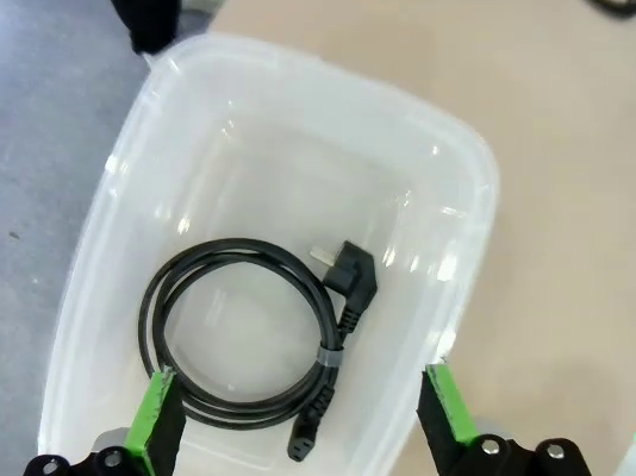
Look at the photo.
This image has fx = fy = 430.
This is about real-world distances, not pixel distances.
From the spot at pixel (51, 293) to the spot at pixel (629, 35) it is 1544 millimeters.
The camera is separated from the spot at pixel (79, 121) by 1208 millimeters.
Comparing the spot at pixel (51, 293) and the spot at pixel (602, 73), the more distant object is the spot at pixel (51, 293).
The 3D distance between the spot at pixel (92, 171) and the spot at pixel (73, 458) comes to 1160 millimeters.
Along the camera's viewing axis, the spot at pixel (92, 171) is 1215 millimeters out.
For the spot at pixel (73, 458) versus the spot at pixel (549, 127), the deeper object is the spot at pixel (549, 127).
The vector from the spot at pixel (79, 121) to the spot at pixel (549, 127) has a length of 1327 millimeters.
